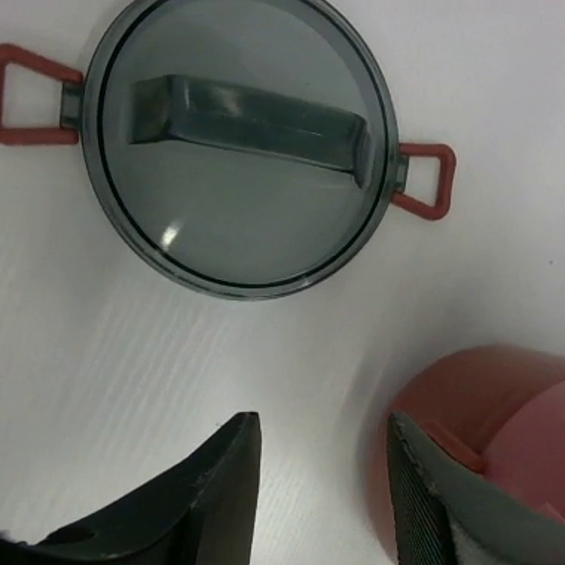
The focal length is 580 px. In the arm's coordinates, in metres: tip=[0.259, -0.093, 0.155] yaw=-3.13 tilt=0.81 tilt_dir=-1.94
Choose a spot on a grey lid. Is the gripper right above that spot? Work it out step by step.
Grey lid: at (240, 128)
Going straight down, the gripper lands at: (215, 356)
Error right in the image ≈ 0.002 m
Error up in the image ≈ 0.095 m
Image right, in the arm's axes = (cos(yaw), sin(yaw)) = (cos(-3.13), sin(-3.13)) = (-1.000, -0.012)
Image up, in the arm's axes = (-sin(yaw), cos(yaw)) = (0.012, -1.000)
Move = error right * image right + error up * image up = 0.002 * (-1.000, -0.012) + 0.095 * (0.012, -1.000) = (-0.001, -0.095) m
New position = tip + move = (0.259, -0.093) + (-0.001, -0.095) = (0.258, -0.188) m
Distance to move = sqrt((-0.001)^2 + (-0.095)^2) = 0.095 m
Lined up (within 0.02 m)? 0.095 >= 0.02, so no
